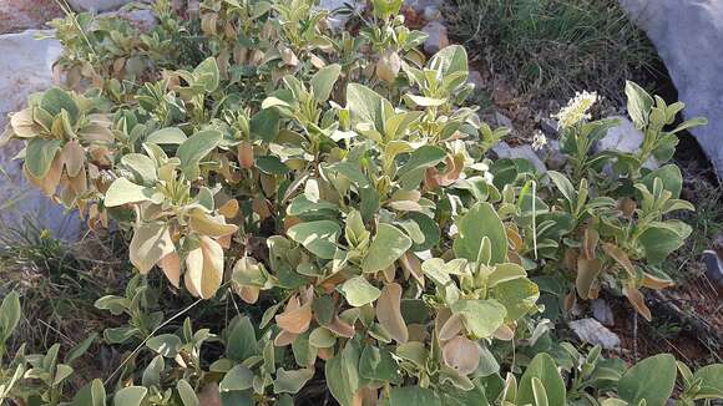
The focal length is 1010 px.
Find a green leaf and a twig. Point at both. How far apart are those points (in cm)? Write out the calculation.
Green leaf: pixel (480, 229), depth ~ 88.8 cm
Twig: pixel (148, 338), depth ~ 104.1 cm
Offset in the image plane ~ 34.3 cm
Depth offset = 104.1 - 88.8 = 15.3 cm
Total distance = sqrt(offset in the image plane**2 + depth offset**2) = sqrt(34.3**2 + 15.3**2) = 37.6 cm
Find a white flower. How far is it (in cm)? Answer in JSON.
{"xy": [576, 110], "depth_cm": 105.8}
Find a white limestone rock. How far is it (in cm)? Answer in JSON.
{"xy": [595, 333], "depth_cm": 120.5}
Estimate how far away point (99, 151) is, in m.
1.00
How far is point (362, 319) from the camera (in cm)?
93.0
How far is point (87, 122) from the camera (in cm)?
99.4
